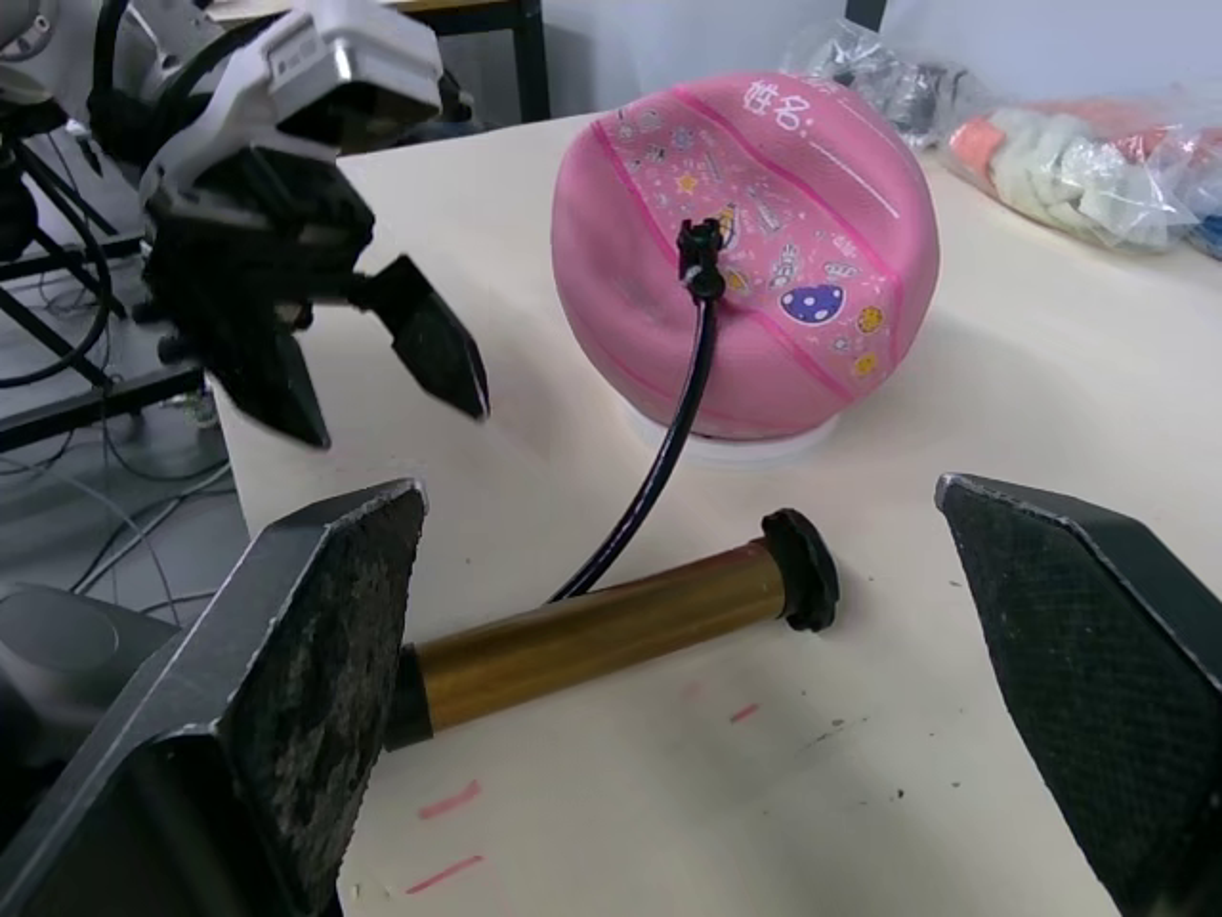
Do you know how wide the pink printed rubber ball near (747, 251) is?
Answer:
The pink printed rubber ball near (747, 251): about 15.0 cm.
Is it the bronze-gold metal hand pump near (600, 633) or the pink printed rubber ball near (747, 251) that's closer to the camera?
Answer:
The closer one is the bronze-gold metal hand pump.
